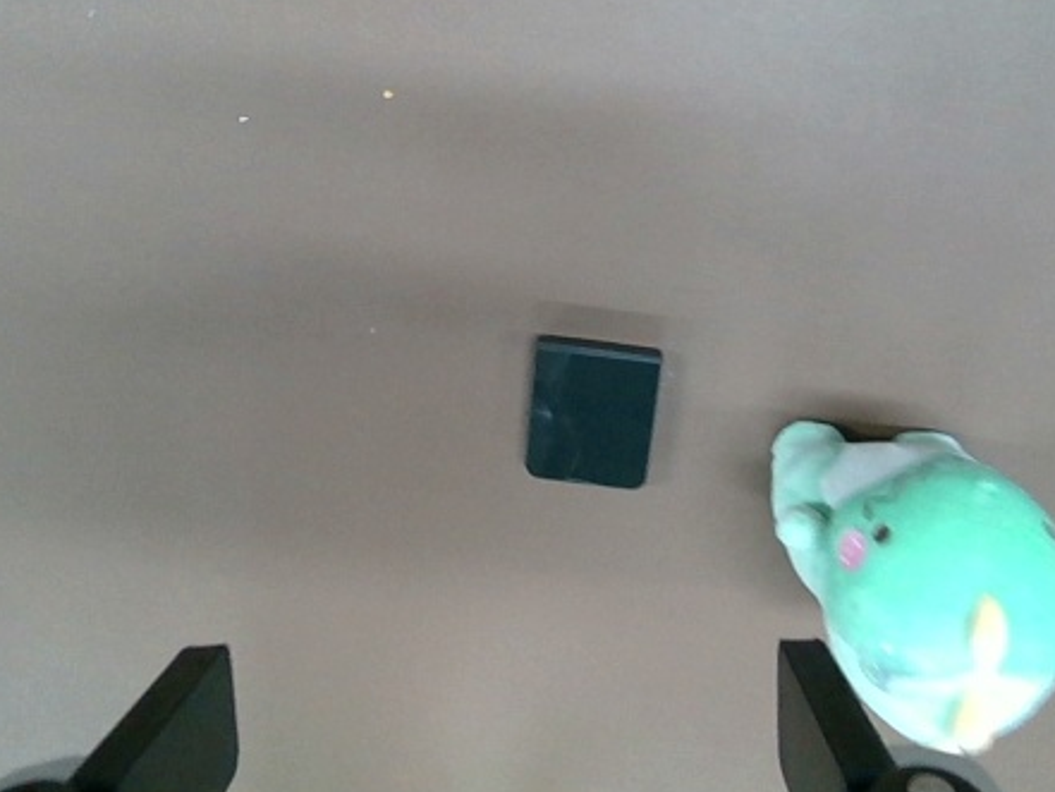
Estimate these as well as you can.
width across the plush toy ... 3.9 inches.
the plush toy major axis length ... 5.5 inches.
